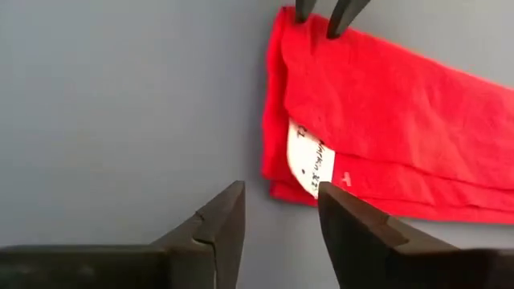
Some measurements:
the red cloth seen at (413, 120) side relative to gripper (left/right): right
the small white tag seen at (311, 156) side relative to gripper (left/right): right
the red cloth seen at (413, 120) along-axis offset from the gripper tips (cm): 6
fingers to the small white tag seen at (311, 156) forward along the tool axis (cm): 2
